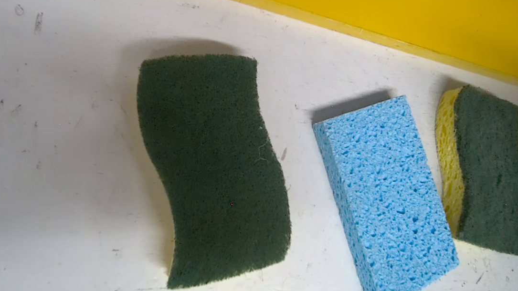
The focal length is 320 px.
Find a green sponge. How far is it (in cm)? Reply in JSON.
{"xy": [200, 120], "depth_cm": 17.1}
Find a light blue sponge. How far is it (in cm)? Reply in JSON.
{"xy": [385, 192], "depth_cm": 21.6}
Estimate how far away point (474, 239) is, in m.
0.23
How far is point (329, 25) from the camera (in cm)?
23.2
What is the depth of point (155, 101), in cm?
16.8
